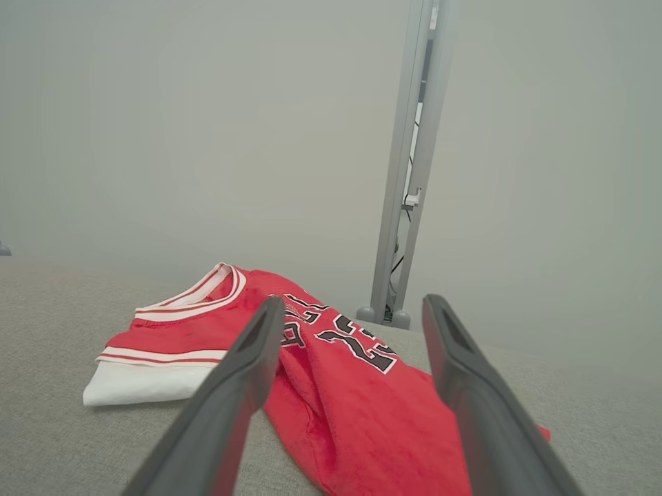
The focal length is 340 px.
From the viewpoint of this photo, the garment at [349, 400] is 22 cm away.
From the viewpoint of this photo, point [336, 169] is 64 cm away.
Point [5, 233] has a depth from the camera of 85 cm.
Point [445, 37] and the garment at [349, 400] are 57 cm apart.
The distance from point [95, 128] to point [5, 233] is 41 cm.
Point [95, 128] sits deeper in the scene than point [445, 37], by 16 cm.
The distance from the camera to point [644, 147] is 50 cm.
